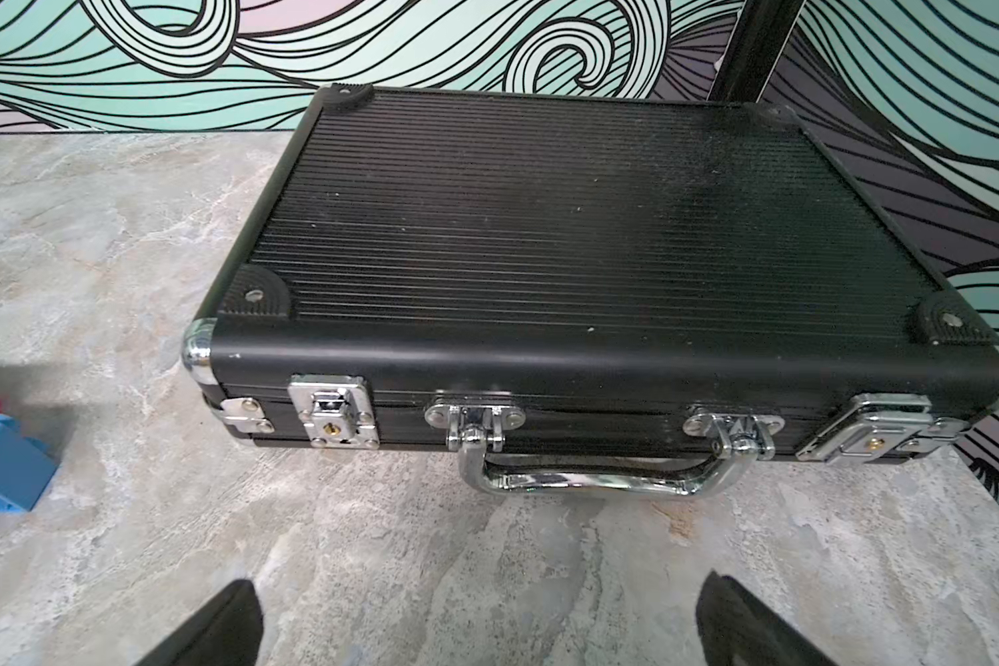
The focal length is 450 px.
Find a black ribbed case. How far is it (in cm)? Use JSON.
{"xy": [579, 243], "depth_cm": 19.7}
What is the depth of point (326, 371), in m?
0.16
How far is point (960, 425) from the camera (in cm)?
17.3
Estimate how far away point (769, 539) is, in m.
0.18
